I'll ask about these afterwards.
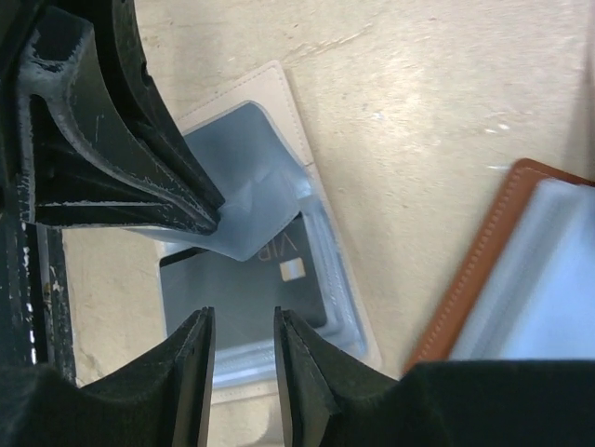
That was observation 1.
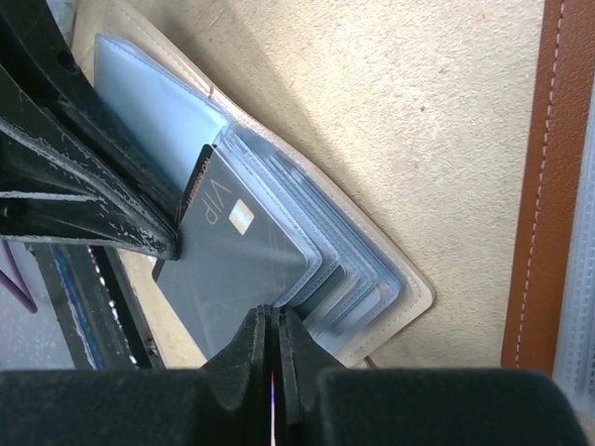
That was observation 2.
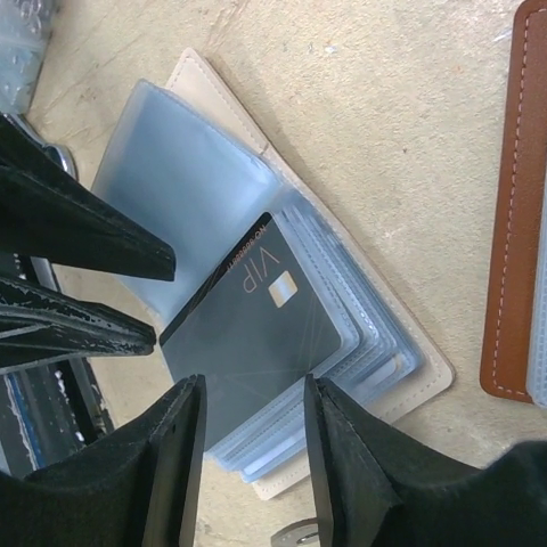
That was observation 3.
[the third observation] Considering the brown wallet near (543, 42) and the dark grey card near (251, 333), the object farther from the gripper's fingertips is the brown wallet.
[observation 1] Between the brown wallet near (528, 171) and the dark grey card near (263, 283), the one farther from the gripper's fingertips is the brown wallet.
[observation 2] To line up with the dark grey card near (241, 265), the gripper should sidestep left.
